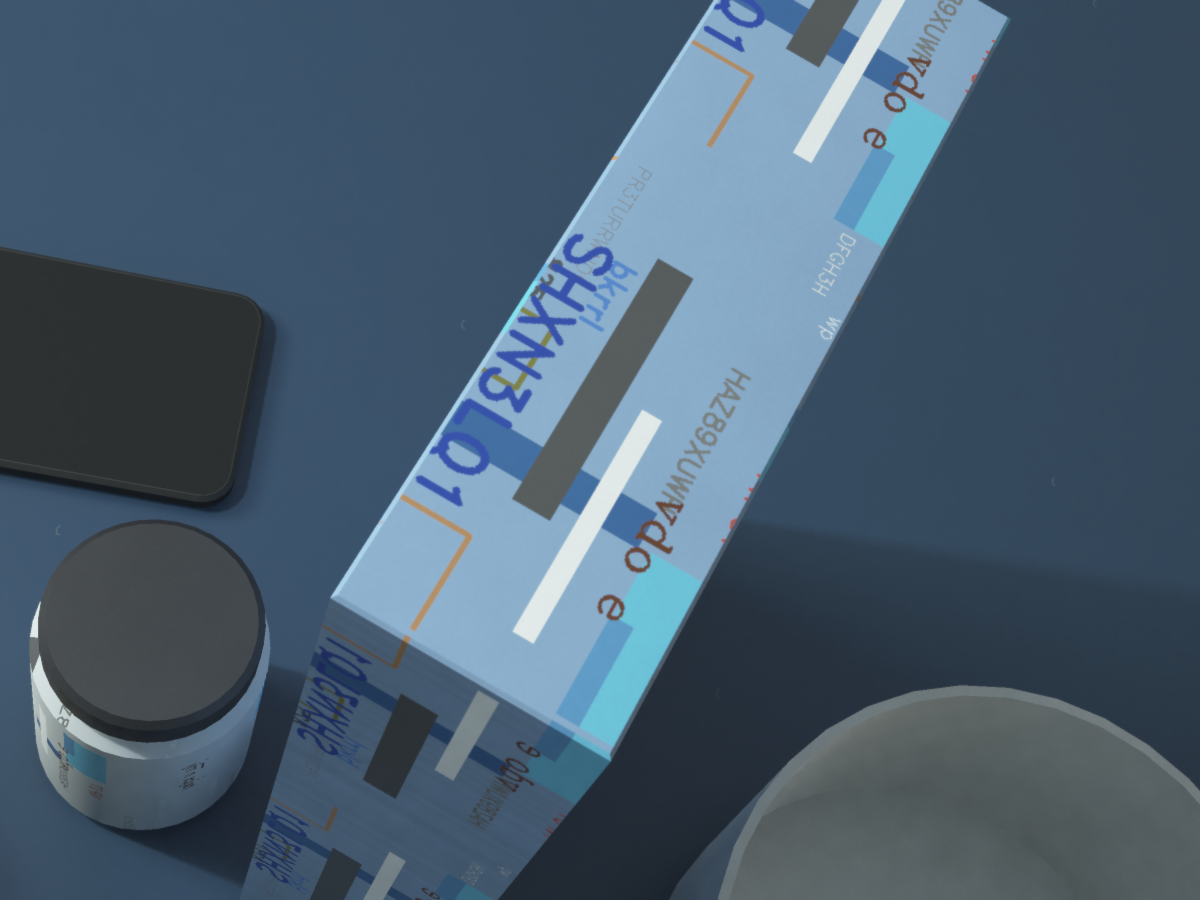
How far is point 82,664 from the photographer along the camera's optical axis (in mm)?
534

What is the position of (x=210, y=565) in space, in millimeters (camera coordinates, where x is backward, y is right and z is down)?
(-552, -103, 31)

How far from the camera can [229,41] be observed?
0.741 metres

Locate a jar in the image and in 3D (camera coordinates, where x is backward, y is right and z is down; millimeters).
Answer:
(147, 673), at (-536, -117, 58)

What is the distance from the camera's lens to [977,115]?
0.802 meters

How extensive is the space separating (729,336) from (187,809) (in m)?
0.301

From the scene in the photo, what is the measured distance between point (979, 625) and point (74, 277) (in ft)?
1.067

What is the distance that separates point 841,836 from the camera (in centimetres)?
66.5

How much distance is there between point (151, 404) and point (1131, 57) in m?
0.417

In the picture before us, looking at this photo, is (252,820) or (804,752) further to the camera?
(252,820)

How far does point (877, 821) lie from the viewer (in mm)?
670

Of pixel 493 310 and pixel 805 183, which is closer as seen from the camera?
pixel 805 183

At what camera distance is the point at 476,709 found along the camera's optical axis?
348mm

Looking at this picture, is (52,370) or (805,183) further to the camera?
(52,370)

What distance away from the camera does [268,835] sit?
47.7cm

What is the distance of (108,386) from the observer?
668 millimetres

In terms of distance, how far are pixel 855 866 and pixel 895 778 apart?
0.101 ft

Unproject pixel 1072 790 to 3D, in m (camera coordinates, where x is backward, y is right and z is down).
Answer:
(-0.636, 0.145, 0.104)
